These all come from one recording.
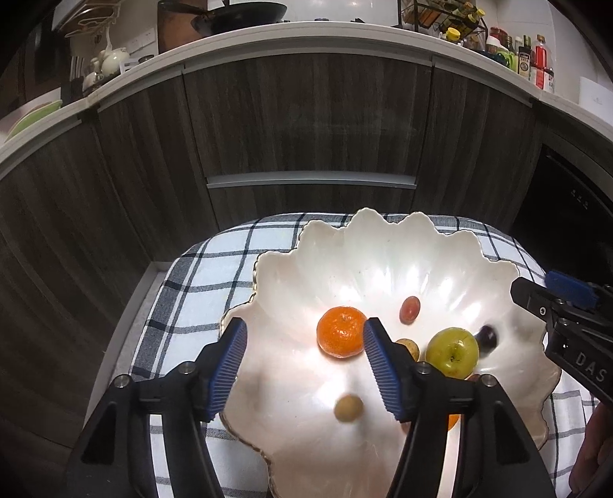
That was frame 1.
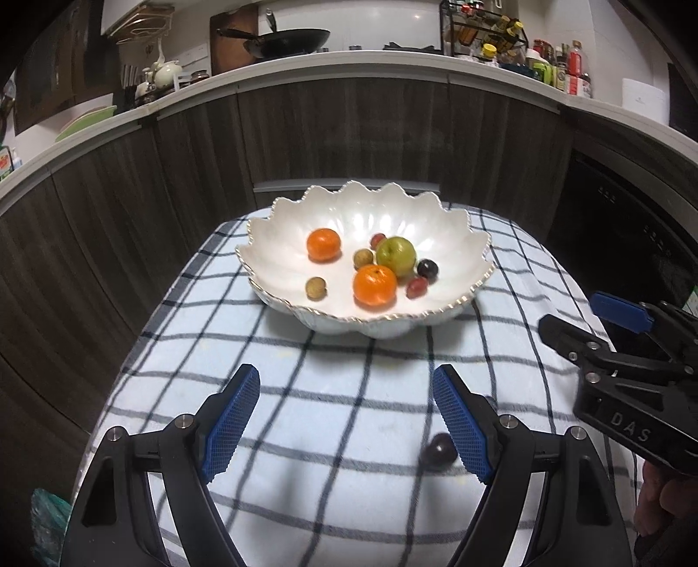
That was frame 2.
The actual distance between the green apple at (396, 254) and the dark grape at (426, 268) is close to 41 millimetres.
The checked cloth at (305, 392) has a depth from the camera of 219 millimetres.
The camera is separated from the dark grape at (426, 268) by 296 millimetres.
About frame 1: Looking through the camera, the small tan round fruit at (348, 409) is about 154 millimetres away.
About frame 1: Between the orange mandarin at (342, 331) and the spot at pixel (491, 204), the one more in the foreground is the orange mandarin at (342, 331).
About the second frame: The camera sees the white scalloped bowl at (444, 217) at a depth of 342 millimetres.
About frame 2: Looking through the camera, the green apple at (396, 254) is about 286 millimetres away.
